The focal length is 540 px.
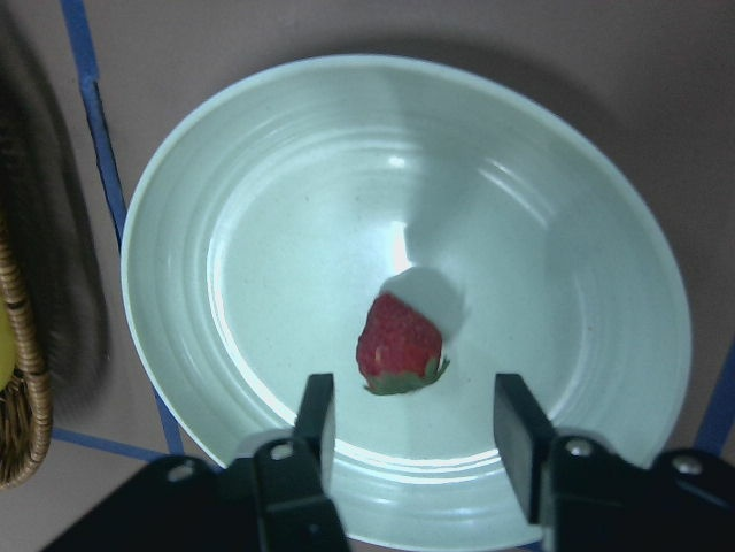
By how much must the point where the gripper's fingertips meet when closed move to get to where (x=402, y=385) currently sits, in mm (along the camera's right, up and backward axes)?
(-2, -2, -34)

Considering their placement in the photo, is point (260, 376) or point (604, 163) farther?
point (260, 376)

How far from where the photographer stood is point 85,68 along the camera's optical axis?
19.2 centimetres

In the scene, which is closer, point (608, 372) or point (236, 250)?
point (608, 372)

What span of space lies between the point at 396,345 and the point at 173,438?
0.156m

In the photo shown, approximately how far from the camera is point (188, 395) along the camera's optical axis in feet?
0.746

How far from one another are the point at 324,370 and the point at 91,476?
0.632 ft

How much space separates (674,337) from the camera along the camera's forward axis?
0.155m

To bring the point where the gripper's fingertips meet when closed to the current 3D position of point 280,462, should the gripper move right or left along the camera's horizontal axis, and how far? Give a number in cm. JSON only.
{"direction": "left", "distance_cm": 3.0}

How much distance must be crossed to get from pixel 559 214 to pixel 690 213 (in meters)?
0.040

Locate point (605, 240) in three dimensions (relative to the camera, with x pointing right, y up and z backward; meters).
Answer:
(0.067, 0.010, -0.157)

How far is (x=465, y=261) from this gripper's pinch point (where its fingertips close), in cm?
5.2

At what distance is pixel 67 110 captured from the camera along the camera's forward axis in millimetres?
203

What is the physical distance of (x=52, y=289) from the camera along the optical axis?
248 millimetres

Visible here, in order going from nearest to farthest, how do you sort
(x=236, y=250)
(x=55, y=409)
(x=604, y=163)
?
(x=604, y=163) → (x=236, y=250) → (x=55, y=409)

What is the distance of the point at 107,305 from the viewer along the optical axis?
0.802ft

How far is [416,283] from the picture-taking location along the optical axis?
0.191 metres

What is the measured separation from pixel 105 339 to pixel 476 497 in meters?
0.184

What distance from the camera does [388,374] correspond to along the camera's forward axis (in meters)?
0.190

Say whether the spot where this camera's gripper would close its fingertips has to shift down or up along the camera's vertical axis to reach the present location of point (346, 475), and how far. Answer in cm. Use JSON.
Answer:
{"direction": "down", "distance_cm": 5.0}

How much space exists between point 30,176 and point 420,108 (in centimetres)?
17.0

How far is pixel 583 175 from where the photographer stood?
147mm

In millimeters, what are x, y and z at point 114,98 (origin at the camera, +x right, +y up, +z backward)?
(-95, 64, -195)

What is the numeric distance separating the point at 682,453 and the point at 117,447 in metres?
0.283

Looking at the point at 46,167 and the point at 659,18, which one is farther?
the point at 46,167

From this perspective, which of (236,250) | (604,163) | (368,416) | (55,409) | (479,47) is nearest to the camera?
(604,163)

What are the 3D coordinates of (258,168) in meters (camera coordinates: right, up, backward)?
(-0.040, 0.036, -0.183)
